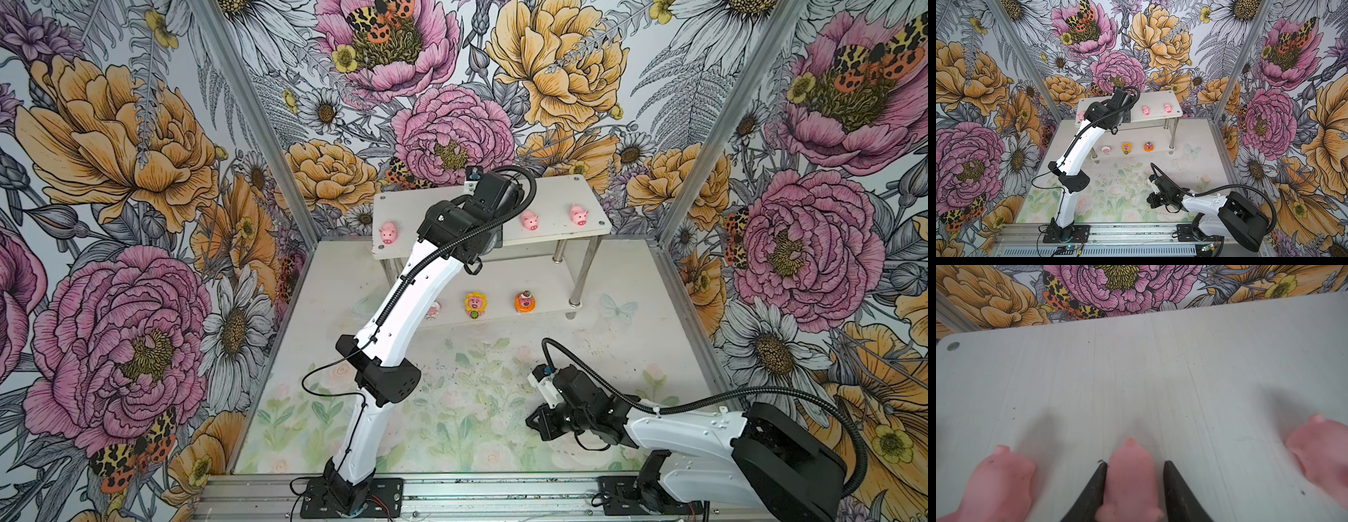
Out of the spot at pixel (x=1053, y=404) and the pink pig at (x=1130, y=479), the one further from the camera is the spot at pixel (x=1053, y=404).
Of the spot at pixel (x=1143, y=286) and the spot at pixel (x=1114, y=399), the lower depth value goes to the spot at pixel (x=1114, y=399).
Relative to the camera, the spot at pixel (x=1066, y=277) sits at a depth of 33.2 cm.
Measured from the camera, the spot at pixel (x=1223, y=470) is 9.7 cm away.
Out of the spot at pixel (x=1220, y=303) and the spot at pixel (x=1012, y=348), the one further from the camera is the spot at pixel (x=1220, y=303).
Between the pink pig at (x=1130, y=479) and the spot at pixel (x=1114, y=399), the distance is 6.0 cm.
